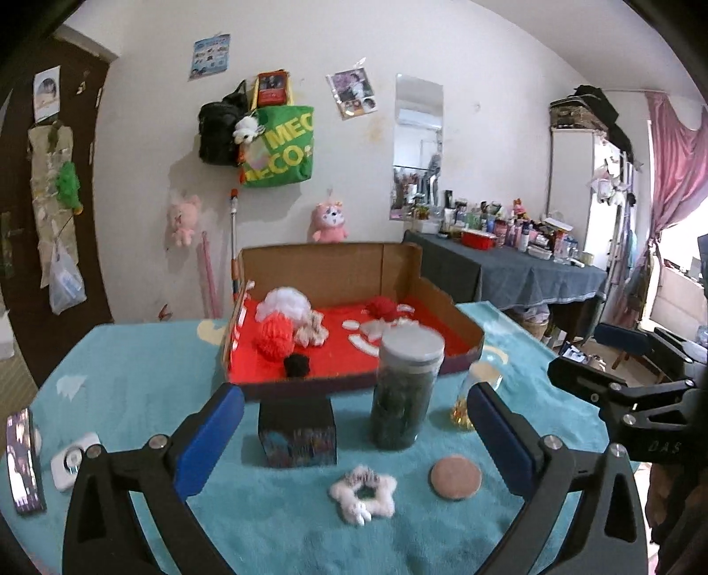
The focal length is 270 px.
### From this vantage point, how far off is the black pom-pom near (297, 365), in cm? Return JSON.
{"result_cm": 34.2}

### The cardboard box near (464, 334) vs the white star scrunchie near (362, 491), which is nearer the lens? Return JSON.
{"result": "white star scrunchie"}

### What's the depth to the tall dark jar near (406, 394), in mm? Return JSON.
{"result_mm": 224}

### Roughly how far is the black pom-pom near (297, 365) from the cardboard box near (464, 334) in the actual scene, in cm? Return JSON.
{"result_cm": 26.0}

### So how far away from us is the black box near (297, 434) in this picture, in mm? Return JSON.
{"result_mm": 208}

